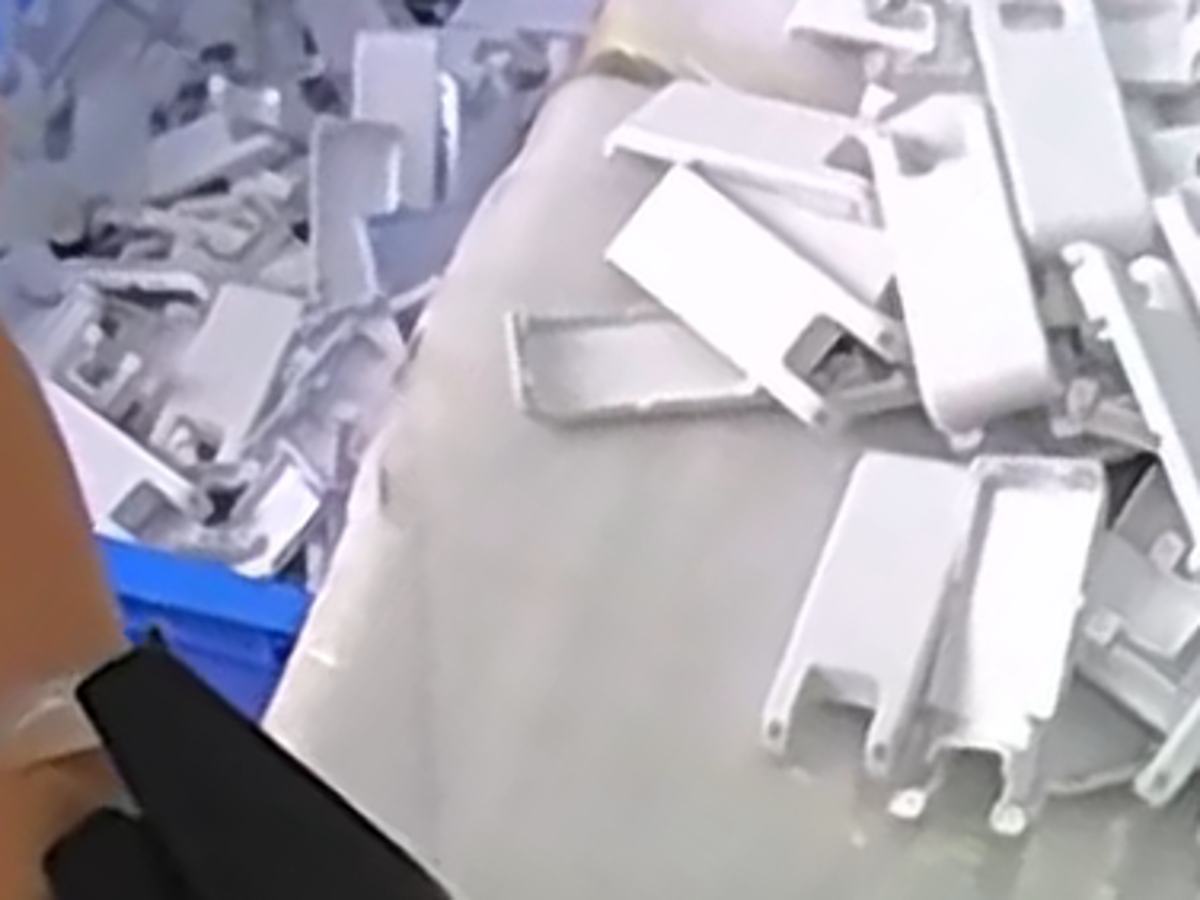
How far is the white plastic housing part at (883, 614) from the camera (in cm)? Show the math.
Opposite edges: (889, 452), (776, 754)
Actual span ≈ 9.1 cm
Apparent span = √((889 - 776)² + (754 - 452)²) = 322 px
Focal length ≈ 2180 px
Distance = focal length · actual span / apparent span = 2180 · 9.1 / 322 = 61.6 cm
